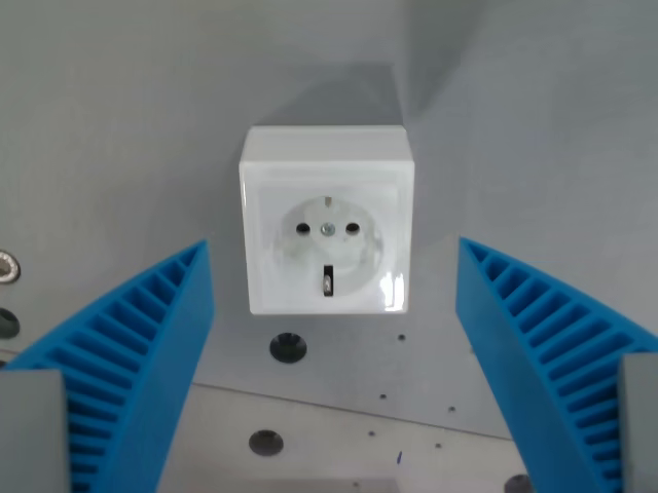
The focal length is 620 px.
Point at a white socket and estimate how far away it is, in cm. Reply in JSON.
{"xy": [327, 190], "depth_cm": 21.4}
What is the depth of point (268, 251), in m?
0.229
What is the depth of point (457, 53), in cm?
24.1
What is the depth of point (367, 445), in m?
0.329
